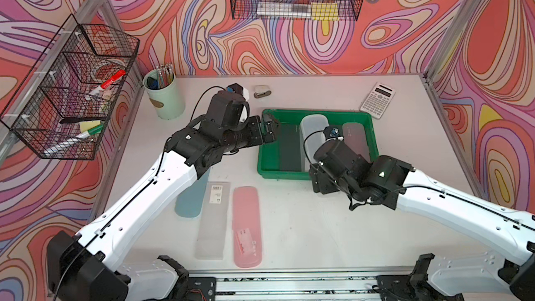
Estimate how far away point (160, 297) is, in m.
0.613
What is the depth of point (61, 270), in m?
0.402
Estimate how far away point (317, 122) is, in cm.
82.7
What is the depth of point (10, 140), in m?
0.615
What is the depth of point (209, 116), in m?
0.569
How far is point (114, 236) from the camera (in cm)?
41.6
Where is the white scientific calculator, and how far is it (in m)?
(376, 105), 1.119 m
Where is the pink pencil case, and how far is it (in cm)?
(247, 200), 90.6 cm
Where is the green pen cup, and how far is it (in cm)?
(162, 90), 98.5 cm
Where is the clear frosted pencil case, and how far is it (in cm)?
(211, 235), 84.3 cm
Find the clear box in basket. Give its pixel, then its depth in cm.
(277, 10), 83.3 cm
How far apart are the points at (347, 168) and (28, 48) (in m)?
0.754
